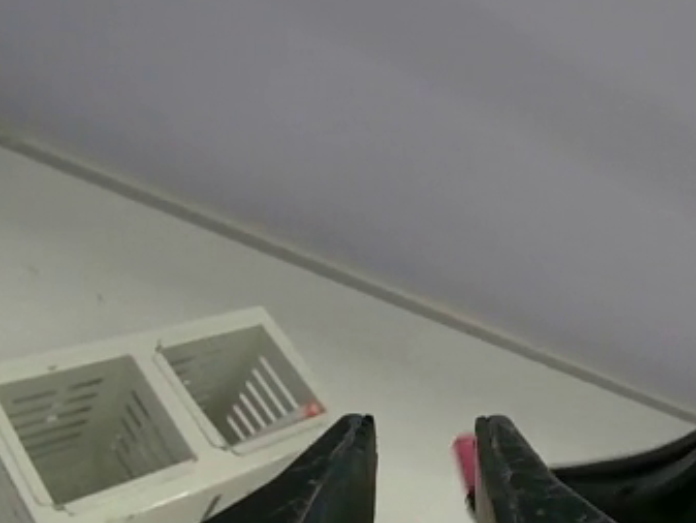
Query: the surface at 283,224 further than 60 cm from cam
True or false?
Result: True
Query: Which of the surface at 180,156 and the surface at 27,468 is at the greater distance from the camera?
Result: The surface at 180,156
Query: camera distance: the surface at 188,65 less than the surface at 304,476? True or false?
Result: False
